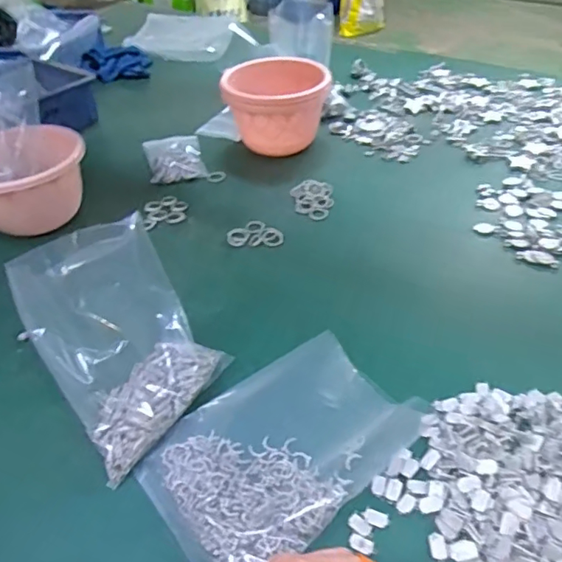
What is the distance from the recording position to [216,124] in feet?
2.756

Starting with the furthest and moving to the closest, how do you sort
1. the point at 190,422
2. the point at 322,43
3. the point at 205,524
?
the point at 322,43, the point at 190,422, the point at 205,524

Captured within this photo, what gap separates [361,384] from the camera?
0.448 metres

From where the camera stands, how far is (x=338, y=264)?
1.934ft

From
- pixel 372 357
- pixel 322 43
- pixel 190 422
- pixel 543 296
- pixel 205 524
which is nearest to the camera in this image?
pixel 205 524

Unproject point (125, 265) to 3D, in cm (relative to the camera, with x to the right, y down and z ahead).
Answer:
(-12.0, -1.2, 41.2)

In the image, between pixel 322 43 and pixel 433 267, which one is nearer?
pixel 433 267

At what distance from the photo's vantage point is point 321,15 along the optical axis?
82.8 centimetres

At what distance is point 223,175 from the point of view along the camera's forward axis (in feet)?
2.375

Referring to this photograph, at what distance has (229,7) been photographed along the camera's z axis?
2394 millimetres

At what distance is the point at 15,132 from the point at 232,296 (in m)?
0.303

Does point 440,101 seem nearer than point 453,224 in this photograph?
No

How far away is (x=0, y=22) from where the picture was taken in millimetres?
960

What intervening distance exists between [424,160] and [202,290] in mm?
378

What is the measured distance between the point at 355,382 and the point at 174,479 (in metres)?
0.165

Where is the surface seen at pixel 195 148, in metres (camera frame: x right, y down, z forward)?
(-0.122, -0.190, 0.766)

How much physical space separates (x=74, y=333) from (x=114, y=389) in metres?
0.064

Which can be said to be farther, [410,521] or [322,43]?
[322,43]

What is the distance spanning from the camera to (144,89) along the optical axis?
0.984 meters

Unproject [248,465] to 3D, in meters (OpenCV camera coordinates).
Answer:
(-0.024, 0.137, 0.396)

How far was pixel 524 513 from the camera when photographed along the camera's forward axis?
34.9 centimetres

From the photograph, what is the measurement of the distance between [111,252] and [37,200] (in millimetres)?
245

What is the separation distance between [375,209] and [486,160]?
0.192m
